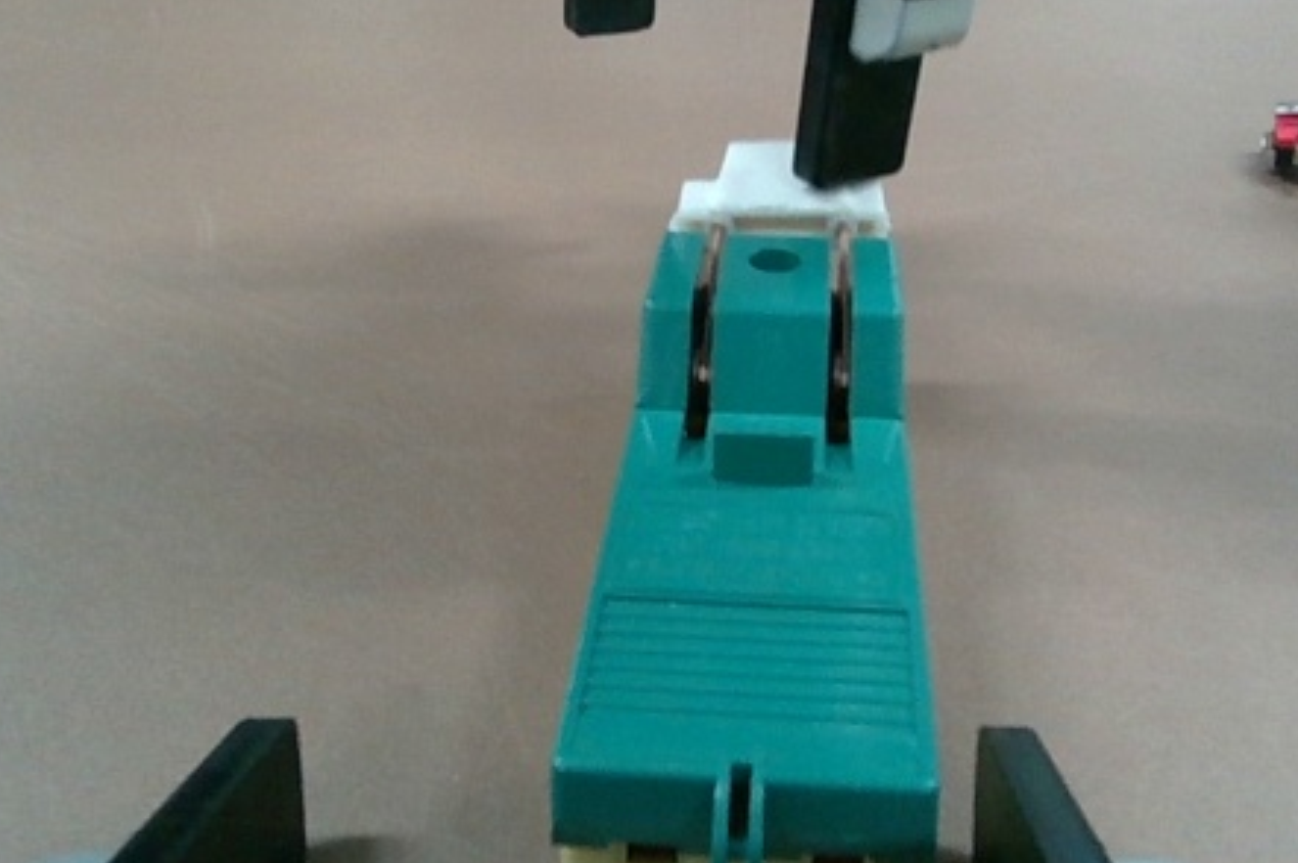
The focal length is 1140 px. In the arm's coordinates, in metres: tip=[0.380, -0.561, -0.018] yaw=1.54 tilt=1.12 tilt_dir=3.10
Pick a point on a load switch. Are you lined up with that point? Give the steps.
Load switch: pixel (750, 585)
Spot straight below the gripper: (642, 792)
Gap right in the picture ≈ 0.015 m
Gap up in the picture ≈ -0.001 m
Picture right, in the arm's axes = (cos(yaw), sin(yaw)) = (cos(1.54), sin(1.54)) = (0.031, 1.000)
Picture up, in the arm's axes = (-sin(yaw), cos(yaw)) = (-1.000, 0.031)
Move = gap right · picture right + gap up · picture up = 0.015 · (0.031, 1.000) + (-0.001) · (-1.000, 0.031) = (0.001, 0.015) m
Goal = tip + move = (0.380, -0.561) + (0.001, 0.015) = (0.381, -0.546) m
Distance to move = √(0.001² + 0.015²) = 0.015 m
Lined up (within 0.02 m)? 0.015 < 0.02, so yes
